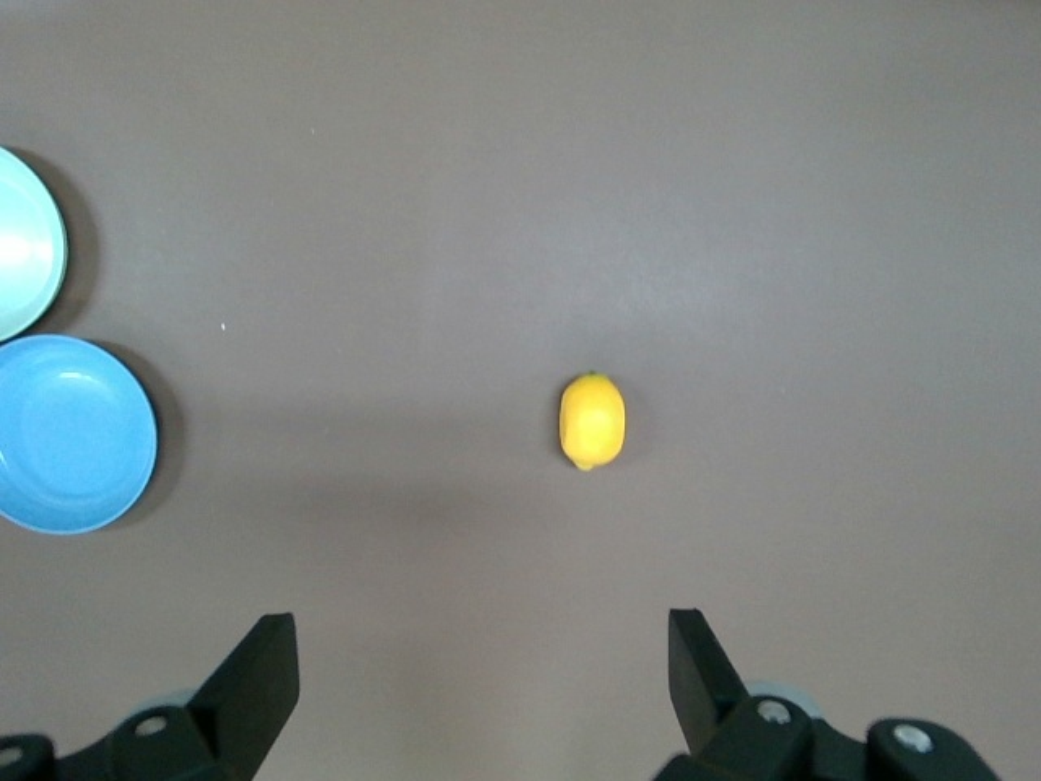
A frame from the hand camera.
Operator: please estimate depth for the lemon at 591,402
Answer in a sentence.
Robot: In this image, the depth of the lemon at 591,402 is roughly 573 mm.
Operator: what is distance between the blue plate at 77,422 and the lemon at 591,402
Answer in a sentence.
Robot: Measured point to point, the blue plate at 77,422 and the lemon at 591,402 are 519 mm apart.
Operator: teleop here, will the lemon at 591,402 fit between the pads at 30 mm open? Yes or no?
Robot: No.
Operator: From the image, estimate how long the lemon at 591,402 really is. Answer in a sentence.
Robot: The span of the lemon at 591,402 along its longest direction is 88 mm.
